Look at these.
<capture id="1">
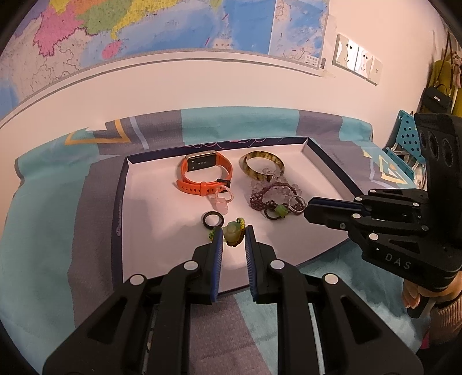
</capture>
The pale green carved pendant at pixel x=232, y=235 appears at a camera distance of 120 mm.
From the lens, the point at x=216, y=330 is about 108 mm away.
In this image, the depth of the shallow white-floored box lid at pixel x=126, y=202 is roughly 176 mm.
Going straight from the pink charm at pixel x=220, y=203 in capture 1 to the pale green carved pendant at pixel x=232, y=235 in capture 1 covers 74 mm.
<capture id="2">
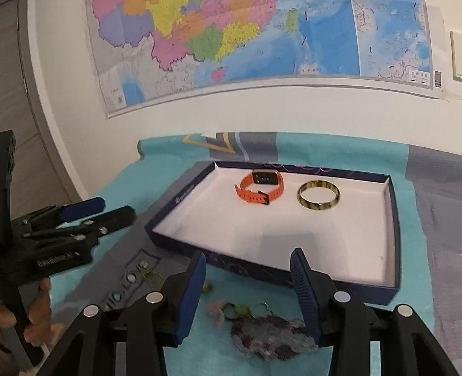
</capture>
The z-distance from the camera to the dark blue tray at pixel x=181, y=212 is 324 mm.
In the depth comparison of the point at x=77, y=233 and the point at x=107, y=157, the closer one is the point at x=77, y=233.
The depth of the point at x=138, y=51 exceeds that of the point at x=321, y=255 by 256 mm.
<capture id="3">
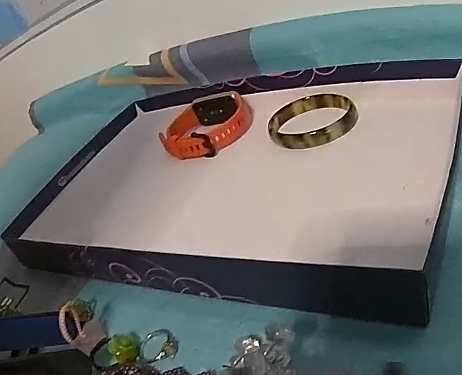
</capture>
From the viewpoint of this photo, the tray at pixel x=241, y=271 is 170 mm away.
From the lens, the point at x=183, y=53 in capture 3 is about 464 mm away.
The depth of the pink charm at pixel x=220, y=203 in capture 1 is 191 mm.
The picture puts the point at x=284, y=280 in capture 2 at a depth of 184 mm.
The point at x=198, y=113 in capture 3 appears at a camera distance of 355 mm.
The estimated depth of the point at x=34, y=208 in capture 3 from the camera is 321 mm.
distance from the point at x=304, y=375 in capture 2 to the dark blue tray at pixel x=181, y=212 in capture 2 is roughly 267 mm
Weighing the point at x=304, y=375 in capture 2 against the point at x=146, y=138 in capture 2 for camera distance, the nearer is the point at x=304, y=375 in capture 2.
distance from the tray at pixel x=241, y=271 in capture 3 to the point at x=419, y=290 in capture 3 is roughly 70 mm
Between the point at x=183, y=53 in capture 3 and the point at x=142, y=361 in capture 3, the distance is 360 mm.
